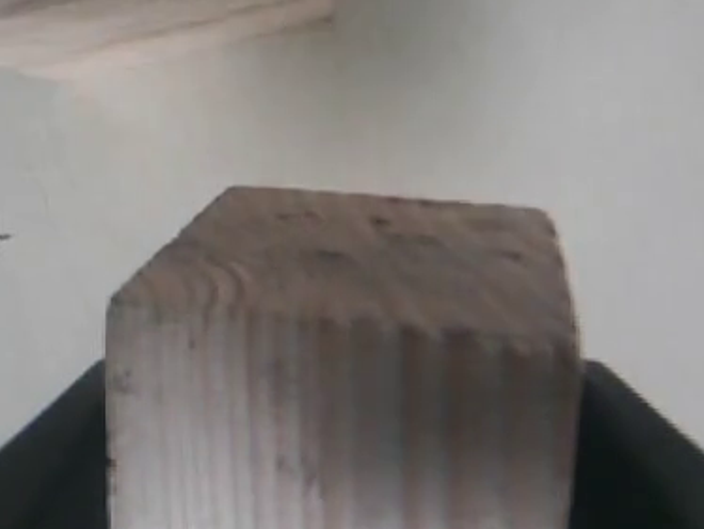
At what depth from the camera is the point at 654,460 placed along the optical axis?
9.3cm

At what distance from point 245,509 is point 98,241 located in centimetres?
11.3

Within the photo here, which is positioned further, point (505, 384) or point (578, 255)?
point (578, 255)

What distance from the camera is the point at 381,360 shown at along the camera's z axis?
0.092 metres

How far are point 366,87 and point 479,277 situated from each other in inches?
3.89

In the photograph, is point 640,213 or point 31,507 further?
point 640,213

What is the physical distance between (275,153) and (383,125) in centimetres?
2.3

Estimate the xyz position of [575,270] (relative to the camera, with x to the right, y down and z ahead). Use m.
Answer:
(0.047, 0.001, 0.195)

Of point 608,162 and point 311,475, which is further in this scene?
point 608,162

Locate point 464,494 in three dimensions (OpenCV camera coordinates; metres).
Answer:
(0.011, 0.023, 0.095)

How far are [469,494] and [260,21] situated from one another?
111mm

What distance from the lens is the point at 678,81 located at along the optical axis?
0.189 metres

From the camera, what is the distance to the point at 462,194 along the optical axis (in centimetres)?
19.4

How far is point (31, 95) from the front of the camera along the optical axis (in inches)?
7.72

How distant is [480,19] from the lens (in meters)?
0.189

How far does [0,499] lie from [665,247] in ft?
0.482

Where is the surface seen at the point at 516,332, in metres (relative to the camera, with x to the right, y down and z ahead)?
(0.016, 0.006, 0.090)

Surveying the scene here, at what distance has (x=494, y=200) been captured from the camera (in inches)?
7.63

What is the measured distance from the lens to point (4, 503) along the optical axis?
0.084 metres

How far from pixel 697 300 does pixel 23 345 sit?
142 mm

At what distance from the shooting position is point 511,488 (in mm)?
95
